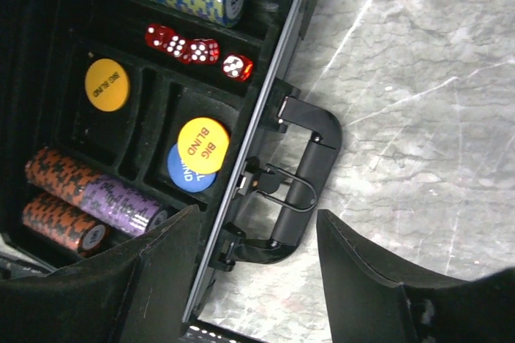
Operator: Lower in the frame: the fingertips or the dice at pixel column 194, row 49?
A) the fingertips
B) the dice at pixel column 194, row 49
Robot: A
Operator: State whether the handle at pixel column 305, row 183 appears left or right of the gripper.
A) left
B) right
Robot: B
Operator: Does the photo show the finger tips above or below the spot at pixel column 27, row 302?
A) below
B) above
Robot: B
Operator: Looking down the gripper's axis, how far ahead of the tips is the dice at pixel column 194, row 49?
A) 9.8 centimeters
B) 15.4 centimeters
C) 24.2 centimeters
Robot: B
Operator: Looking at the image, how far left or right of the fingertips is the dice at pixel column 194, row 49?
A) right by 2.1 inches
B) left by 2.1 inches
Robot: B
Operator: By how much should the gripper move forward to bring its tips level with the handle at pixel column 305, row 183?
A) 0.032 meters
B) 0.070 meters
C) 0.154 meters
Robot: B
